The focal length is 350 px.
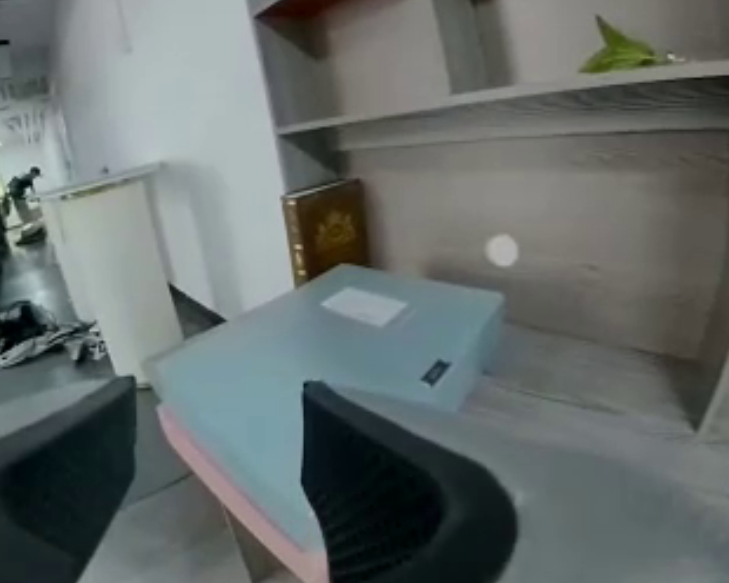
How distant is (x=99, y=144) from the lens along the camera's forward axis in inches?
72.68

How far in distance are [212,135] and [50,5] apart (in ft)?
9.770

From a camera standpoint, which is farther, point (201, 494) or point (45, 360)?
point (45, 360)

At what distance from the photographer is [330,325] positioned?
410 millimetres

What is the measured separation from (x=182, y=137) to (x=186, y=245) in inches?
19.84

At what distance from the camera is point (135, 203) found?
2.974 ft

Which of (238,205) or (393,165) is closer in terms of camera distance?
(393,165)

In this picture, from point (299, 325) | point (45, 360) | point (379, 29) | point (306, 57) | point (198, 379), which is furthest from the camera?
point (45, 360)

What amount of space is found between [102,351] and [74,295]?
0.465 meters

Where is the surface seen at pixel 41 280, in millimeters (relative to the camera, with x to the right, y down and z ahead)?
(-2450, 47, 2017)

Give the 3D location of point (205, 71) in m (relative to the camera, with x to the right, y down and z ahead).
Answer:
(-0.417, -0.632, 0.820)

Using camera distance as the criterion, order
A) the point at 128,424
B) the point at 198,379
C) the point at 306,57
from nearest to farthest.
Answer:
the point at 128,424 < the point at 198,379 < the point at 306,57

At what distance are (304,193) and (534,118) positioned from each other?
35.2 centimetres

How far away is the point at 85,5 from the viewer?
46.39 inches

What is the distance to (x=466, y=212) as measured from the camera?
1.869ft

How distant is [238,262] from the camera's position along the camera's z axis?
3.710 ft

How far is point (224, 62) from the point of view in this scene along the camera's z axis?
0.759 m

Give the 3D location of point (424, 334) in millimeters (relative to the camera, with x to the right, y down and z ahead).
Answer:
(59, 43, 378)

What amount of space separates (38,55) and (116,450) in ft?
15.738

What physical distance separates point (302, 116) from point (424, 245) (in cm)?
31.2

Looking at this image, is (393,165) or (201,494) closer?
(393,165)

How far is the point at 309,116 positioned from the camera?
59.6 cm

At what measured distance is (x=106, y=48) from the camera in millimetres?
1195
